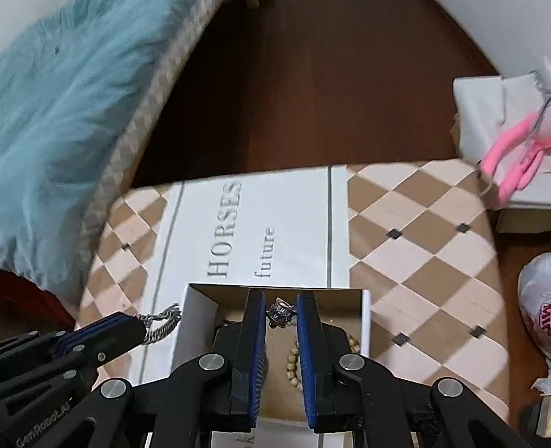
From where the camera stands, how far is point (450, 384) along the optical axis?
0.203ft

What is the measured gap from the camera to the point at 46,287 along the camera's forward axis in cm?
43.1

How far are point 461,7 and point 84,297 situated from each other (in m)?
1.672

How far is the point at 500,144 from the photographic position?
1.975ft

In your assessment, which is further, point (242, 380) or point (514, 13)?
point (514, 13)

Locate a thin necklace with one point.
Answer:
(280,311)

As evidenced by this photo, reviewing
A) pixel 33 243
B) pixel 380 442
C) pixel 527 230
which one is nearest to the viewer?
pixel 380 442

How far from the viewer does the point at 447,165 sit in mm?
373

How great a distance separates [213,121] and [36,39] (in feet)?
4.482

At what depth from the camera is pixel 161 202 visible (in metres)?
0.485

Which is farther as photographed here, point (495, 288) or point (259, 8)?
point (259, 8)

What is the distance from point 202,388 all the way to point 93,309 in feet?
1.460

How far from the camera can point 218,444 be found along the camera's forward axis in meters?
0.285

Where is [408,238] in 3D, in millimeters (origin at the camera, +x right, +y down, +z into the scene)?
(150, 17, 343)

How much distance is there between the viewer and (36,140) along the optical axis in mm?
468

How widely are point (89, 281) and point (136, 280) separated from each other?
0.105 m

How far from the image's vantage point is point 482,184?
1.371 feet

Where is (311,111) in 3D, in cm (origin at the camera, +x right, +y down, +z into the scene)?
(13.4, -42.2, 114.6)
